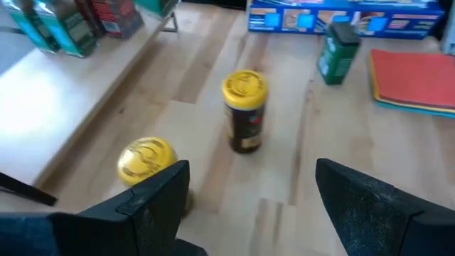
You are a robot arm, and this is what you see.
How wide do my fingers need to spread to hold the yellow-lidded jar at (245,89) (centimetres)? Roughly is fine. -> 4
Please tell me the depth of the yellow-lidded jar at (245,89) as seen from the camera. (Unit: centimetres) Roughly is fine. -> 24
